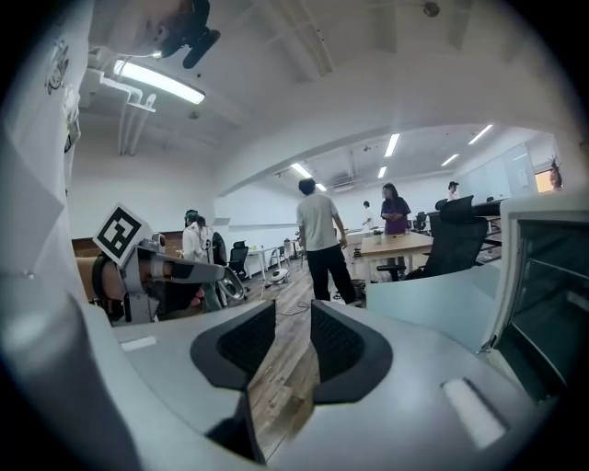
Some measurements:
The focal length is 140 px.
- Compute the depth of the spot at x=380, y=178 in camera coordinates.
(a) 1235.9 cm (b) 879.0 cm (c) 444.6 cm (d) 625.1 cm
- c
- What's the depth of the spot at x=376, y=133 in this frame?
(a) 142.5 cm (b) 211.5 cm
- a
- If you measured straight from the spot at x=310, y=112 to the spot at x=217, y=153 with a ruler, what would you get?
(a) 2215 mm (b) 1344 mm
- a
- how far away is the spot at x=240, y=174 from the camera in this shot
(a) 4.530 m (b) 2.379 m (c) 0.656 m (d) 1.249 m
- b
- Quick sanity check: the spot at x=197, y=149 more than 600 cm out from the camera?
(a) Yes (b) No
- b
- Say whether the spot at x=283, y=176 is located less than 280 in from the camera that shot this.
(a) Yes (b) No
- a
